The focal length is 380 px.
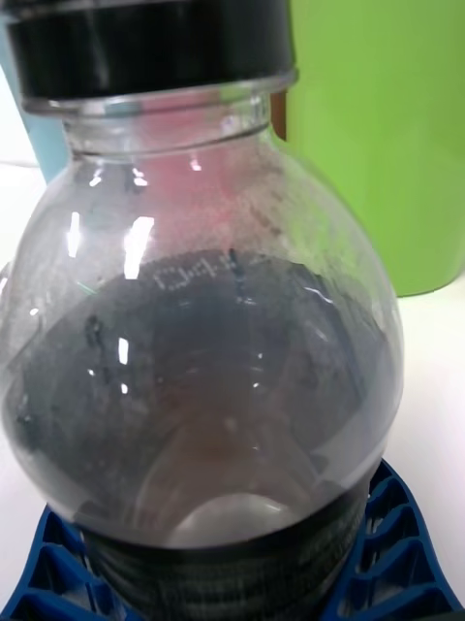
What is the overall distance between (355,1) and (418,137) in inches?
3.16

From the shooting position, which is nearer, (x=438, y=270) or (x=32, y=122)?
(x=438, y=270)

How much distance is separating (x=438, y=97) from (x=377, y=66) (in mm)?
39

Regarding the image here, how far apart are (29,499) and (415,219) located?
280mm

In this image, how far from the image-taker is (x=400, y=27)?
0.196m

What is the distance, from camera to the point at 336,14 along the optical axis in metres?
0.207

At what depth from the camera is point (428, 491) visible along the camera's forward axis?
0.170 meters

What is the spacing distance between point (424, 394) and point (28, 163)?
0.755 meters

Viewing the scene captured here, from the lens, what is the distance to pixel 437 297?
29.0cm

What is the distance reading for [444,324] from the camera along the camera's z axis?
0.264 m

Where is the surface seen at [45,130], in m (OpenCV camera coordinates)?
(-0.190, -0.190, 0.391)

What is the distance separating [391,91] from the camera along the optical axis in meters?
0.215

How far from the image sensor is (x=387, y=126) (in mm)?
226

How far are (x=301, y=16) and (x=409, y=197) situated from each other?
0.128 metres

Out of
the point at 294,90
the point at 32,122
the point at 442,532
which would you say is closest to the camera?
the point at 442,532

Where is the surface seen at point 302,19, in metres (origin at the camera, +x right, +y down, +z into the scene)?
(0.044, -0.175, 0.225)

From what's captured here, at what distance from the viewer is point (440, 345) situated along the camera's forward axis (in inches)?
9.72

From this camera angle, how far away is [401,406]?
0.687 ft

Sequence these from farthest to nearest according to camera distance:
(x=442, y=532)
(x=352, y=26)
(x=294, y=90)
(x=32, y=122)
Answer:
(x=32, y=122), (x=294, y=90), (x=352, y=26), (x=442, y=532)

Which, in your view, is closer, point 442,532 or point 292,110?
point 442,532

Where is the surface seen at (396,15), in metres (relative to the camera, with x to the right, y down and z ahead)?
(0.086, -0.153, 0.194)

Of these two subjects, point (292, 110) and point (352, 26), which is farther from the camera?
point (292, 110)
